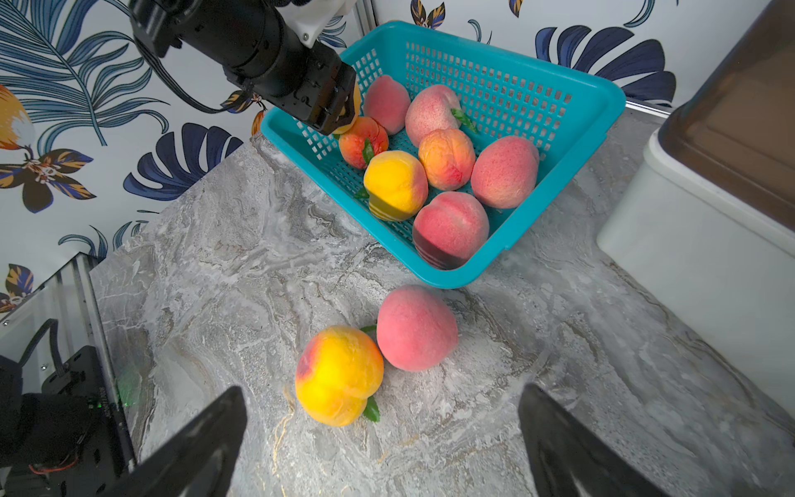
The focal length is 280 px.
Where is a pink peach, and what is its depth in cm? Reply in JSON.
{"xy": [417, 328], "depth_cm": 23.9}
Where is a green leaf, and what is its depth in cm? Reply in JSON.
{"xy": [459, 114], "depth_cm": 37.8}
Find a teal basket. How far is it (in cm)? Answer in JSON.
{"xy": [539, 100], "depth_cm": 32.0}
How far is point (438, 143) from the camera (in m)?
0.330
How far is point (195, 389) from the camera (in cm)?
33.3
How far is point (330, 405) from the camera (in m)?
0.233
